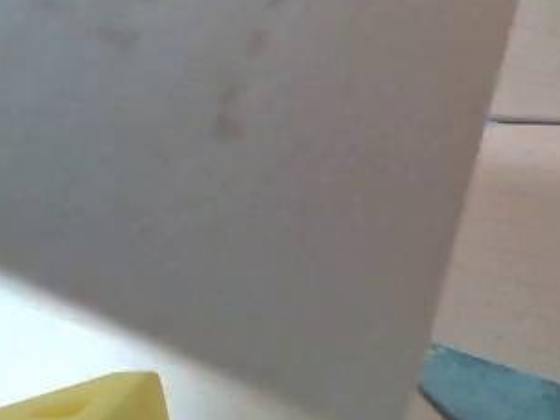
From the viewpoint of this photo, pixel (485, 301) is 10.5 centimeters away.
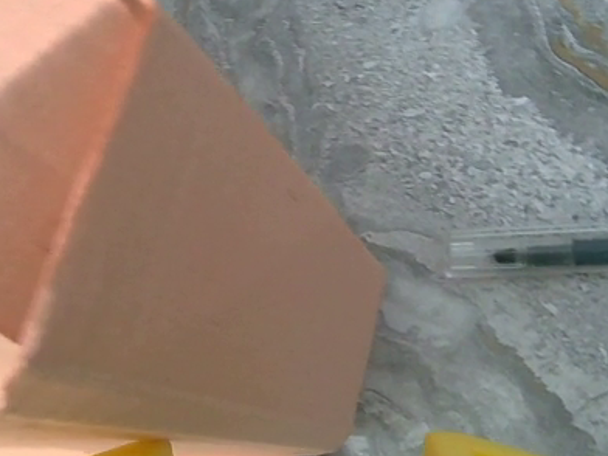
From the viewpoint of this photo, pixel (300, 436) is 12.3 centimeters away.
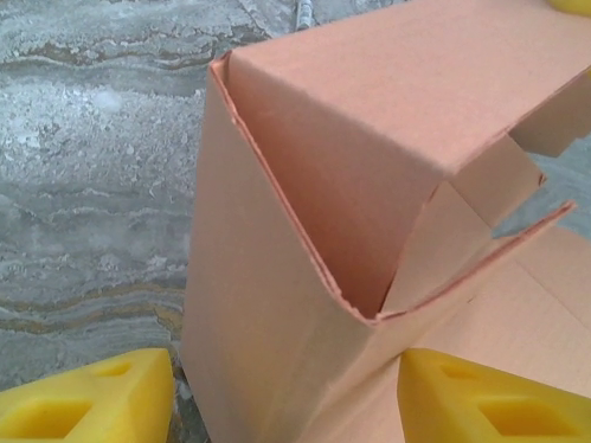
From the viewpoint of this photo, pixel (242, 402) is 9.9 centimeters away.
